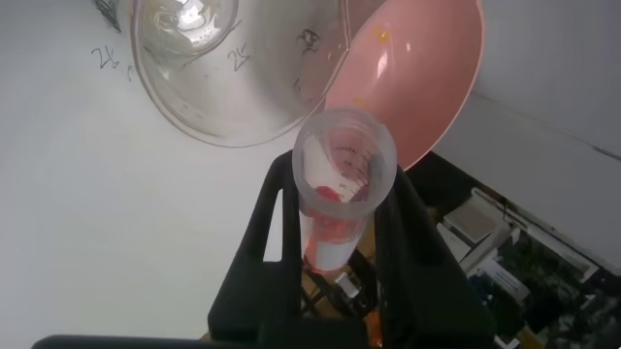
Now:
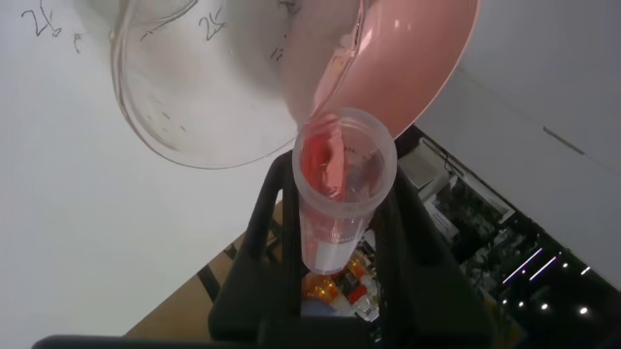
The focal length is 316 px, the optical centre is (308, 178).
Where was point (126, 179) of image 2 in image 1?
[165, 199]
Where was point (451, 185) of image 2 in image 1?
[514, 239]
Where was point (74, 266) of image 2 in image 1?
[117, 285]
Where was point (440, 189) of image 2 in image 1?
[501, 243]
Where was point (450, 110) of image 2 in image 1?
[489, 143]
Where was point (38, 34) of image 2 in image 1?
[101, 66]
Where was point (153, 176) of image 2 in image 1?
[190, 198]
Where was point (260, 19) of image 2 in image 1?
[280, 52]
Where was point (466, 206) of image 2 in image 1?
[536, 265]
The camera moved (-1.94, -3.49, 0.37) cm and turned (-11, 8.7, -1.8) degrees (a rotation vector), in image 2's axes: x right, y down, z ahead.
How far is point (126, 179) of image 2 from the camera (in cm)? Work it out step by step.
In image 1: (165, 199)
Lens distortion: small
Corrected for the turn = (165, 199) rotated by (11, -8.7, 1.8) degrees = (101, 131)
Parallax in y = 131 - 179 = -48 px
Pixels from centre = 131 - 178 = -47 px
Depth = (focal length * move down - pixels from centre * move ahead) / parallax = (316 * (-3.49) - (-47) * 0.37) / (-48) = (-1102.84 - (-17.39)) / (-48) = -1085.45 / (-48) = 22.6 cm
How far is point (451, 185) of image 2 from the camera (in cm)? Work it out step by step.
In image 1: (514, 239)
Lens distortion: small
Corrected for the turn = (514, 239) rotated by (11, -8.7, 1.8) degrees = (447, 180)
Parallax in y = 180 - 185 = -5 px, too small to triangulate
Estimated depth ~ 237.5 cm
